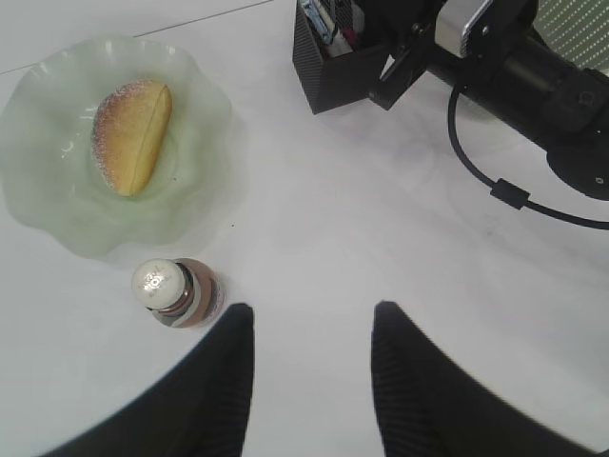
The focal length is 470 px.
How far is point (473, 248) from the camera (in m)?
0.493
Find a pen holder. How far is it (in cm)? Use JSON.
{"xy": [335, 81], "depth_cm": 45.5}
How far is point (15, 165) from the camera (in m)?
0.434
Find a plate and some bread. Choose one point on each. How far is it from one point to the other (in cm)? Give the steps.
Plate: at (58, 194), depth ≈ 45.4 cm
Bread: at (131, 118), depth ≈ 43.8 cm
Difference across the image ≈ 10.4 cm
Depth difference = 45.4 - 43.8 = 1.6 cm
Total distance = √(difference across the image² + depth difference²) = √(10.4² + 1.6²) = 10.5 cm
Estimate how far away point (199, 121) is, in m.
0.484
